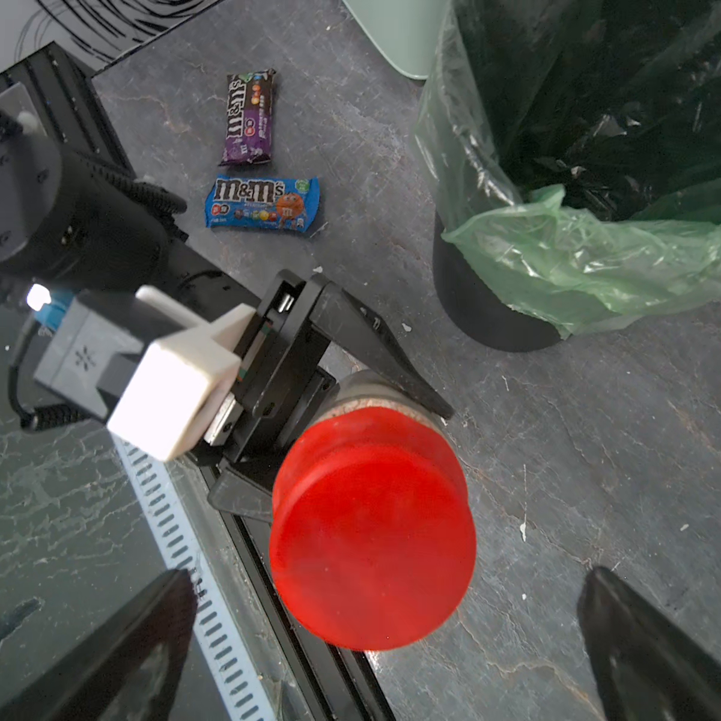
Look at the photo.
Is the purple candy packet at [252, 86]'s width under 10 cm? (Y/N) Y
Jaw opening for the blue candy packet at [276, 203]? 5.4 cm
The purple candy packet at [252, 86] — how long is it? 10.8 cm
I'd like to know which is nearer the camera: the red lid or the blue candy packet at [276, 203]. The red lid
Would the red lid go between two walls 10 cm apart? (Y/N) Y
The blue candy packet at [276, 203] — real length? 13.0 cm
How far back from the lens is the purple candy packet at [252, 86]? 47.3 cm
